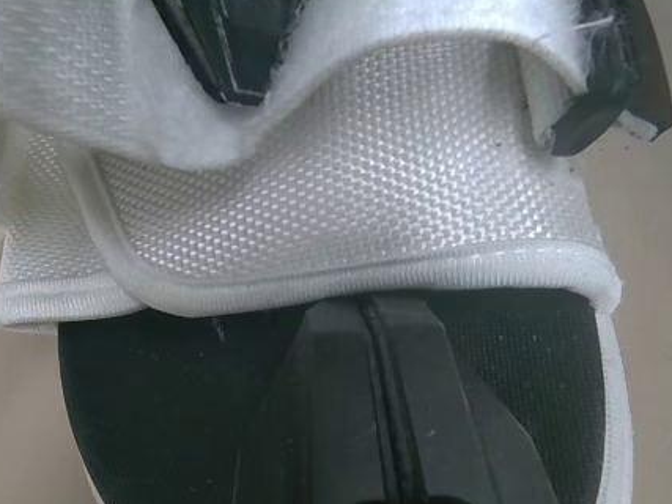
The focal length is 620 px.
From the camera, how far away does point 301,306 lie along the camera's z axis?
9.2 centimetres

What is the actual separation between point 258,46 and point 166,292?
1.50 inches

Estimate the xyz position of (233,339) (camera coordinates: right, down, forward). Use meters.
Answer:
(-0.017, 0.014, 0.101)

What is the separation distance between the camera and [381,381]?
0.066 metres

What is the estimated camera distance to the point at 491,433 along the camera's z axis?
6.5cm

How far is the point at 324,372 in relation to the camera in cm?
6.7

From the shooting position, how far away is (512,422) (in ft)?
0.223

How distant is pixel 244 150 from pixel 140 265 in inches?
0.97

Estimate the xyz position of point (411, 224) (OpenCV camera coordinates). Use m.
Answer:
(0.010, -0.004, 0.085)

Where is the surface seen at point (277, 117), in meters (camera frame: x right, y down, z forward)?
(-0.008, -0.018, 0.085)

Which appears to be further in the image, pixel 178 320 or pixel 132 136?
pixel 178 320

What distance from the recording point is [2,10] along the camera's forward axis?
5.7 cm

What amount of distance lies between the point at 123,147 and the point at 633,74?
0.219 feet

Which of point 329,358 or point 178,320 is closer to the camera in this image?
point 329,358

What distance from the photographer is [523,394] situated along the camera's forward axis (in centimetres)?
9.4

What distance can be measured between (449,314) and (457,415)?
3.3 cm

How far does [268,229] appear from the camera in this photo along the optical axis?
0.088 m

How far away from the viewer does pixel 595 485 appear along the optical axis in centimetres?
9.3

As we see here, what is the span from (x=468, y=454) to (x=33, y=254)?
85mm

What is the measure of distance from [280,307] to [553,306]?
0.043m

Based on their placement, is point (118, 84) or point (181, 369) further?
point (181, 369)
